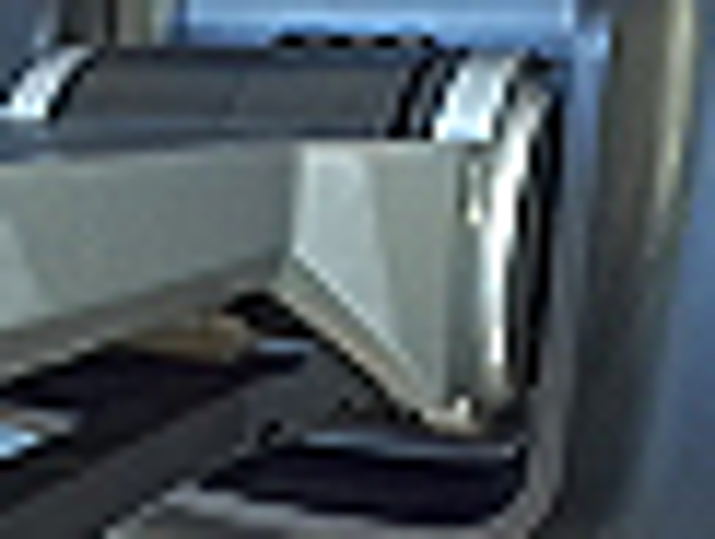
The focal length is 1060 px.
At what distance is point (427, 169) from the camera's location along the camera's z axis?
0.280 m

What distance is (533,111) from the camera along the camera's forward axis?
317 mm

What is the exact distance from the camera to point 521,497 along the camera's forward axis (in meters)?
0.353

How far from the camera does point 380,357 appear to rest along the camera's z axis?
0.277 m

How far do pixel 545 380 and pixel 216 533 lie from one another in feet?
0.509

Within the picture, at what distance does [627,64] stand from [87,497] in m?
0.242

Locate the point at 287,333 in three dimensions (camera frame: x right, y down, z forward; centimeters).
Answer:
(-1.8, 1.6, 26.6)

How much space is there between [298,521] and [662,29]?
0.210 m

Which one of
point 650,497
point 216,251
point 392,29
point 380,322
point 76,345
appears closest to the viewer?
point 76,345

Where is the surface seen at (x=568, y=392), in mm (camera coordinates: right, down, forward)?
(69, 41, 350)

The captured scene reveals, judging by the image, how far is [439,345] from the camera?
11.75 inches

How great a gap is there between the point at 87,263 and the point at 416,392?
15.0cm

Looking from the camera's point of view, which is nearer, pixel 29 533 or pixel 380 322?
pixel 29 533

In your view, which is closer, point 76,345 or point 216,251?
point 76,345

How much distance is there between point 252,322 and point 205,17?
0.236m

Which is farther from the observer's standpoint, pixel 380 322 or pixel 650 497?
pixel 650 497

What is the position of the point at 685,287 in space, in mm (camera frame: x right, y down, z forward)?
(108, 6, 356)

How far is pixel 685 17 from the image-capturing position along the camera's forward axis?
360mm

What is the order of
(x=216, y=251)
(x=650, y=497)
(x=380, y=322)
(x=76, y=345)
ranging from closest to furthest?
(x=76, y=345), (x=216, y=251), (x=380, y=322), (x=650, y=497)

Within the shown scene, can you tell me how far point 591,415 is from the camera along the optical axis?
0.359 m

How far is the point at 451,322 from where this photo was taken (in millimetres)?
302

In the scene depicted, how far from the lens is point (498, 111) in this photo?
30.8 cm

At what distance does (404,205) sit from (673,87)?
0.435 ft
